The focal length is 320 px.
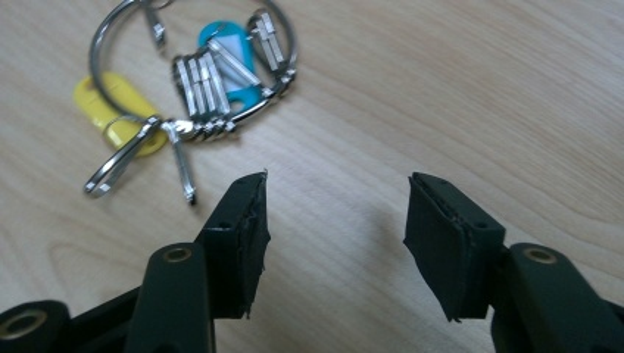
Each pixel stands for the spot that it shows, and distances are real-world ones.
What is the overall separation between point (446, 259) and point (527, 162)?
84 mm

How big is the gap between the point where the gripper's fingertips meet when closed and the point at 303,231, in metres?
0.021

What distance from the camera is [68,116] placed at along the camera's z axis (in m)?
0.133

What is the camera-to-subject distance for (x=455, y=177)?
0.424 feet

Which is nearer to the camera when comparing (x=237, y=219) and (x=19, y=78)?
(x=237, y=219)

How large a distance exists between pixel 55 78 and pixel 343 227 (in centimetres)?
14.0

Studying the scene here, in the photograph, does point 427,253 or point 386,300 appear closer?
point 427,253

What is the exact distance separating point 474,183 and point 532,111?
45 millimetres

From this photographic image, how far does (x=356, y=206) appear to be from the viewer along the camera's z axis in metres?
0.125

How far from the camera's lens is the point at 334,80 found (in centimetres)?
14.1

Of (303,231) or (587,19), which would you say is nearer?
(303,231)

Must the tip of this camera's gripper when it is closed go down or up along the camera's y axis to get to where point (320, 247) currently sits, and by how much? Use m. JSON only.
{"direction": "down", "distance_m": 0.020}

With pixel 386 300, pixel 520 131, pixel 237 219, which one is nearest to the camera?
pixel 237 219

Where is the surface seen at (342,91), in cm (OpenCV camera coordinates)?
(1.3, -3.7, 14.0)

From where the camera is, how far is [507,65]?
14.5cm

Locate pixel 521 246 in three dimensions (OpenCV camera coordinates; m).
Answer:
(0.044, 0.015, 0.067)

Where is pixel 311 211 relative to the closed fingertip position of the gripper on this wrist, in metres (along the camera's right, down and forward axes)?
(-0.009, 0.007, 0.011)

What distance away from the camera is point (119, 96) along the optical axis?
0.437 ft

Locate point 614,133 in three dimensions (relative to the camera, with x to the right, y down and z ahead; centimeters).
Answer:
(13.0, -1.8, 13.6)

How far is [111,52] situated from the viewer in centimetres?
14.4

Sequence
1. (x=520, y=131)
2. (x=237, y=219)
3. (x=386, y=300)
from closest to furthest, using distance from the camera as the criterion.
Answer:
(x=237, y=219)
(x=386, y=300)
(x=520, y=131)

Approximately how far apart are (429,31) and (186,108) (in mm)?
116

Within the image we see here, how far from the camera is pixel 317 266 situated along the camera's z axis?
11.7cm

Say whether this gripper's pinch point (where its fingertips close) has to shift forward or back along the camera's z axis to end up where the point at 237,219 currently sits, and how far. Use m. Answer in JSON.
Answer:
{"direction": "back", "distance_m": 0.041}

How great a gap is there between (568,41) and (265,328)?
18.4cm

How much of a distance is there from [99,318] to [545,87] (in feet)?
0.587

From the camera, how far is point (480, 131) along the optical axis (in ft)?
0.443
